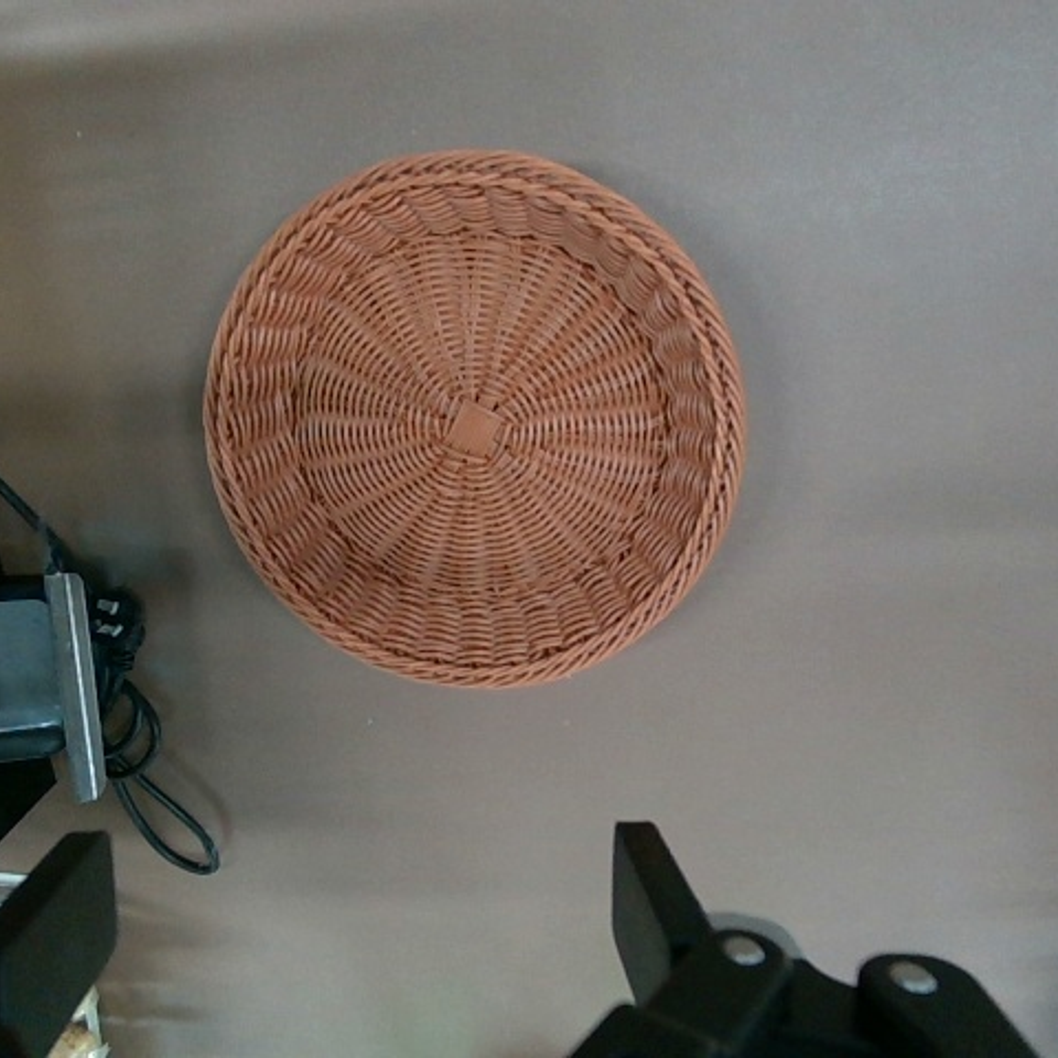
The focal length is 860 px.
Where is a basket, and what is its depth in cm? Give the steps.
Position in the image: (477, 395)
Edge pixels: (206, 419), (743, 419)
Span in pixels = 743 - 206 = 537 px
True span ~ 28.9 cm
Distance = focal length * true span / span in pixels = 860 * 28.9 / 537 = 46.3 cm
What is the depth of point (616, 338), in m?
0.471
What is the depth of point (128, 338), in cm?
51.5
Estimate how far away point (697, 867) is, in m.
0.603
